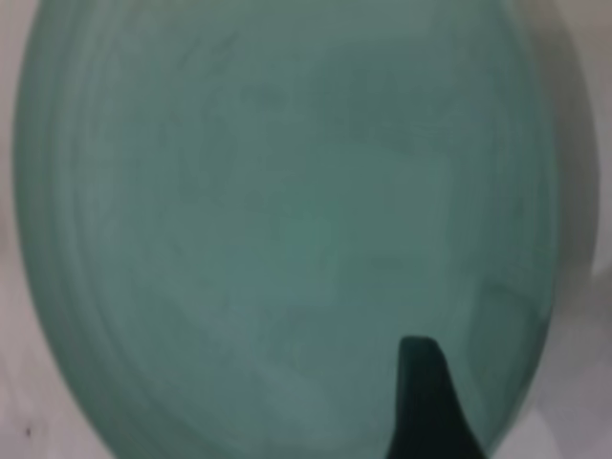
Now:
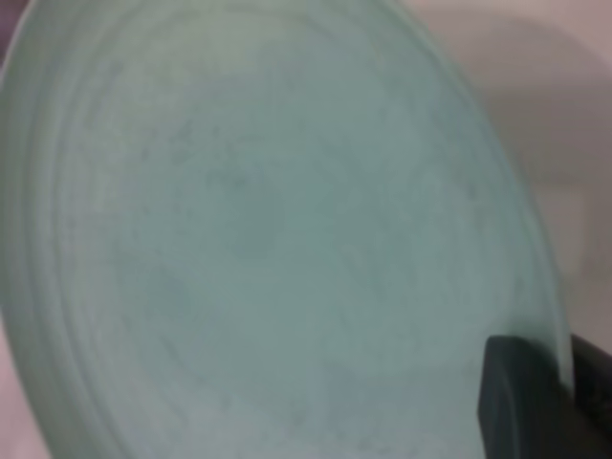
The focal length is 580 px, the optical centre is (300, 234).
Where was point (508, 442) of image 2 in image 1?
on the gripper
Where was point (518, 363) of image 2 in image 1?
on the gripper
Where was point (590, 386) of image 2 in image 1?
on the gripper
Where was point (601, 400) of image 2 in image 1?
on the gripper
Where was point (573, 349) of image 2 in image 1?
on the gripper
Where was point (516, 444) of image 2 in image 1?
on the gripper
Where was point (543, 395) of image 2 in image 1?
on the gripper
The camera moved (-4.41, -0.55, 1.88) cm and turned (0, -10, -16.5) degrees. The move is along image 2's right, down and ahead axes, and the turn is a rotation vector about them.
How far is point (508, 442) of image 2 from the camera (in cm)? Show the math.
In image 1: it moves with the camera, so can't triangulate
Depth by eye ≈ 8.8 cm
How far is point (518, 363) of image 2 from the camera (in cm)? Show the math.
In image 1: it moves with the camera, so can't triangulate
Depth by eye ≈ 10.9 cm
